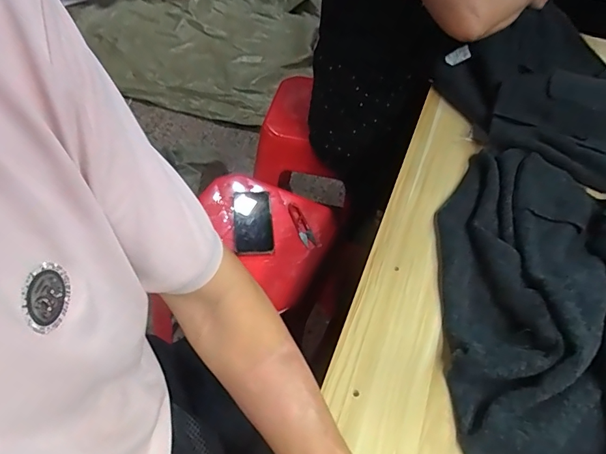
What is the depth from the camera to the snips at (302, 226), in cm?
91.6
